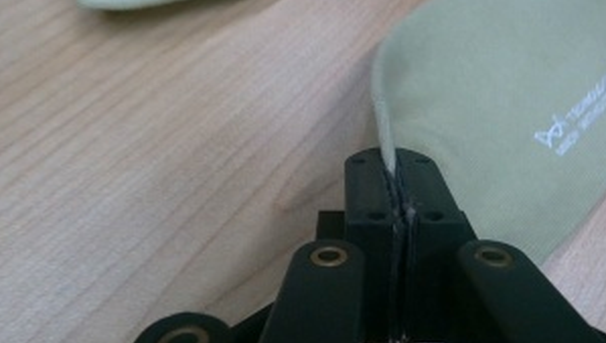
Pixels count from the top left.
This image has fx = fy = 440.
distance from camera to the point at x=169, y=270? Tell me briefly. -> The point at x=169, y=270 sits 11.0 centimeters from the camera.
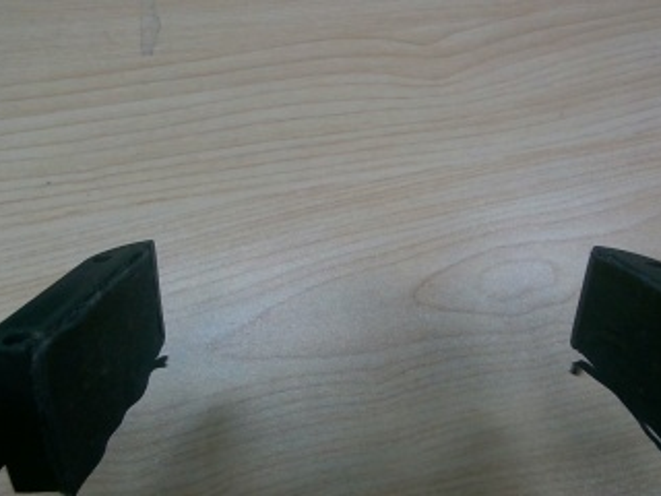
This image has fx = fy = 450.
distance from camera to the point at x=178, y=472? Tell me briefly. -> The point at x=178, y=472 sits 10.3 centimeters from the camera.
